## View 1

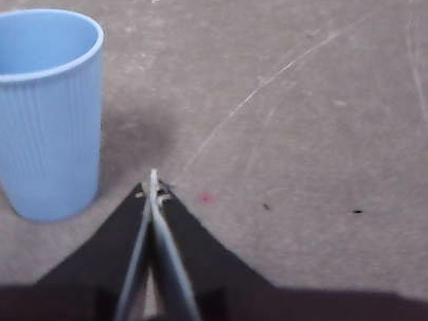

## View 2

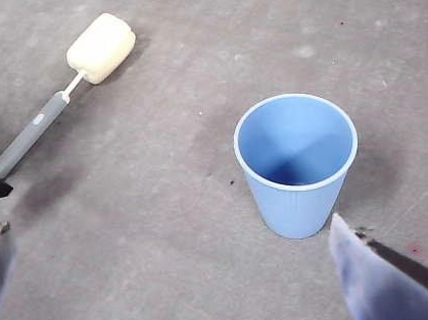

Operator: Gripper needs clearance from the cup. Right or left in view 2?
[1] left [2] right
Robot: 1
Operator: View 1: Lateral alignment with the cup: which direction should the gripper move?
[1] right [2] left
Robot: 2
